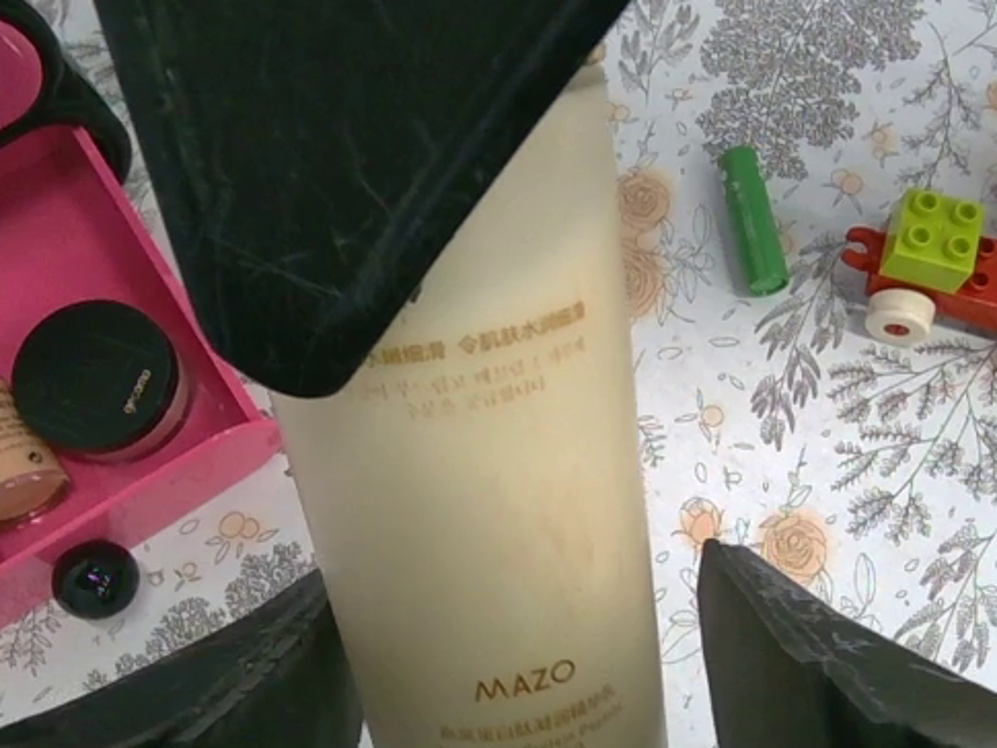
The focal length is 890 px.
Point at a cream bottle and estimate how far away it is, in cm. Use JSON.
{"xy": [467, 455], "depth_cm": 8.8}
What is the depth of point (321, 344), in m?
0.075
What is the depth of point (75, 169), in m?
0.393
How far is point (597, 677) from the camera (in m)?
0.107
